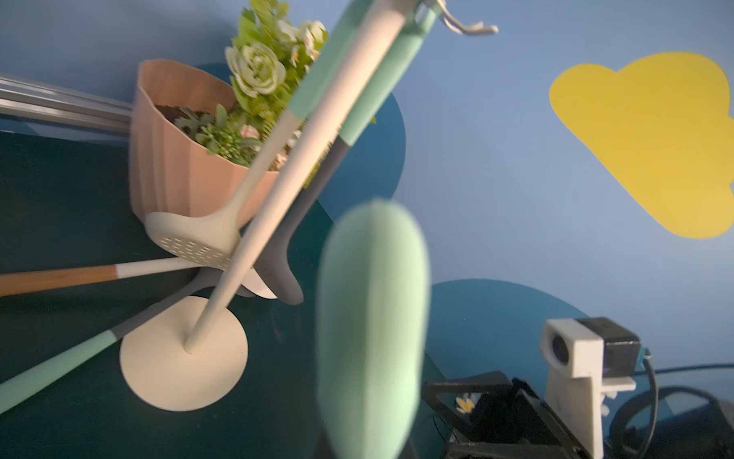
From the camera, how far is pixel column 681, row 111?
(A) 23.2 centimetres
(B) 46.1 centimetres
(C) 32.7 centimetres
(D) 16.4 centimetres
B
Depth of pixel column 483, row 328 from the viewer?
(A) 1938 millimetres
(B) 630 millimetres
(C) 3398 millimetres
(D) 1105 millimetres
B
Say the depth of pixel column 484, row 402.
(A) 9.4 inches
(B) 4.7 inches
A
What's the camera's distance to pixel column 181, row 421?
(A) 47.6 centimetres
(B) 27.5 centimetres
B
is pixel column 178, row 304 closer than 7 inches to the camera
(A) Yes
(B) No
B
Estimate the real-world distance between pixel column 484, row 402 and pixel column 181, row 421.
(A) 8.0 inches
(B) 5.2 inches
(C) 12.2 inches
C
